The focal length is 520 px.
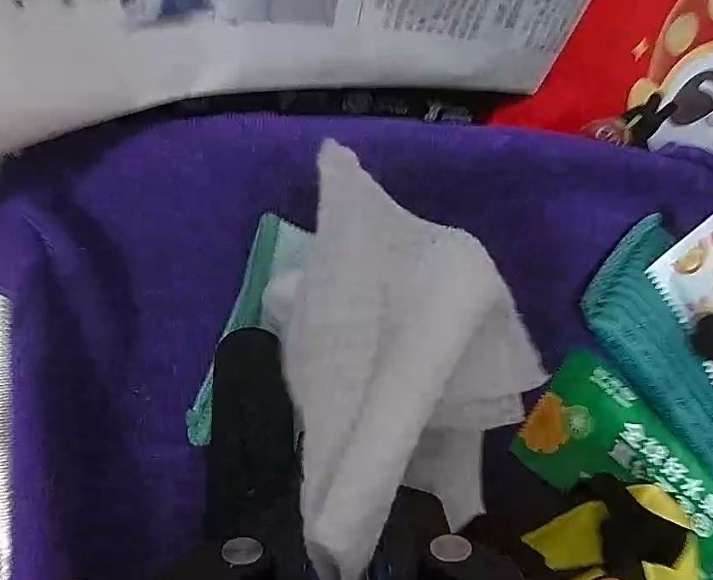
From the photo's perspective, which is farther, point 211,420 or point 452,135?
point 452,135

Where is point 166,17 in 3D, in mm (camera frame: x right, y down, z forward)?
(-48, -71, 115)

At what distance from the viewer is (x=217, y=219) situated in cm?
15.0

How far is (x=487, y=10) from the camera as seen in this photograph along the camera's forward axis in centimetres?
14.9

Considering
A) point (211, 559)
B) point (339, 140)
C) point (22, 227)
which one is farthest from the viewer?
point (339, 140)

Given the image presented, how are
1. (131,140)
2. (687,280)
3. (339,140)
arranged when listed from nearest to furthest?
(131,140) < (339,140) < (687,280)

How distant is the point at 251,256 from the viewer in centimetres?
15.1

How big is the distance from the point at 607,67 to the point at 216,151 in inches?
6.14

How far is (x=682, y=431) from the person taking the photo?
0.546 ft

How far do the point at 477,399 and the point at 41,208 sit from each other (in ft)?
0.39

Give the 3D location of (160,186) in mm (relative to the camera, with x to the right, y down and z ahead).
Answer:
(-55, -30, 139)

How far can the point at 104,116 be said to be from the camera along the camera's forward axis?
4.80 inches

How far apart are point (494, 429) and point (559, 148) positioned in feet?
0.36

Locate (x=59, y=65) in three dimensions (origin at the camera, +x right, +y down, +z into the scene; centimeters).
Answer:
(-7.1, -5.5, 10.3)

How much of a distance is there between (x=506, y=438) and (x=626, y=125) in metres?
0.15

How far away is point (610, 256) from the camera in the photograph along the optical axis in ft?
0.65

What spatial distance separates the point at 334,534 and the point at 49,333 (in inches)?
3.13

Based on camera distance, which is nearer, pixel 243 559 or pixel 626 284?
pixel 243 559

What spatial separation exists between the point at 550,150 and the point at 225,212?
125mm

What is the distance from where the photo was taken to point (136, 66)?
0.12m

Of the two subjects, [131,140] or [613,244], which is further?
[613,244]

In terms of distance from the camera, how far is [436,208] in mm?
183

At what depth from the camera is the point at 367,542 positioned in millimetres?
84
